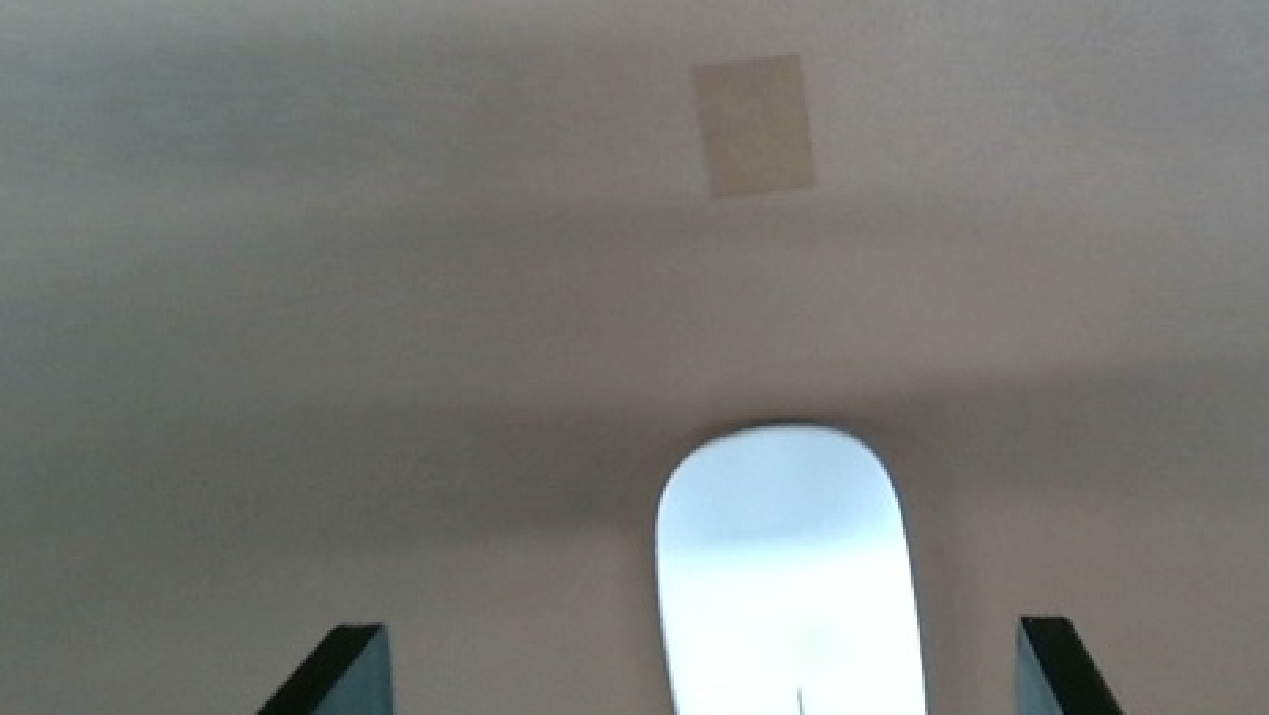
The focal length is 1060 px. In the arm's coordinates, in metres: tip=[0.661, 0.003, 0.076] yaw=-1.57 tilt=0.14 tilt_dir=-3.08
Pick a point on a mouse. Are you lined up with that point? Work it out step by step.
Mouse: at (787, 609)
Where the gripper would land: (727, 417)
Error right in the image ≈ 0.013 m
Error up in the image ≈ -0.041 m
Image right, in the arm's axes = (cos(yaw), sin(yaw)) = (cos(-1.57), sin(-1.57)) = (0.001, -1.000)
Image up, in the arm's axes = (-sin(yaw), cos(yaw)) = (1.000, 0.001)
Move = error right × image right + error up × image up = 0.013 × (0.001, -1.000) + (-0.041) × (1.000, 0.001) = (-0.041, -0.013) m
New position = tip + move = (0.661, 0.003) + (-0.041, -0.013) = (0.620, -0.010) m
Distance to move = √((-0.041)² + (-0.013)²) = 0.043 m
Lined up (within 0.02 m)? 0.043 ≥ 0.02, so no
